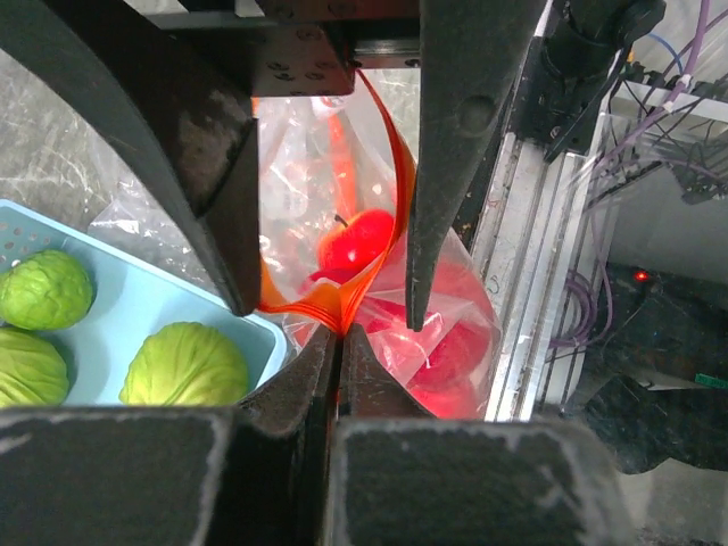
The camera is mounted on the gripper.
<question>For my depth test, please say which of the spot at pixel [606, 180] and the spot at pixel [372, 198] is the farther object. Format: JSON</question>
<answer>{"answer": "spot at pixel [606, 180]"}</answer>
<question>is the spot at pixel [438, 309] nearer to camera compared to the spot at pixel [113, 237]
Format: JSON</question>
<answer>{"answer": true}</answer>
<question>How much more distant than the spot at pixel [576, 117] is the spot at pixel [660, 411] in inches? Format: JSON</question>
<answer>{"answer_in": 13.9}</answer>
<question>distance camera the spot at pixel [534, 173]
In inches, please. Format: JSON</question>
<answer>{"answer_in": 17.0}</answer>
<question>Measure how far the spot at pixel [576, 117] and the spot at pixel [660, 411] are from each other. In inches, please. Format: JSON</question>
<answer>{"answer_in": 24.4}</answer>
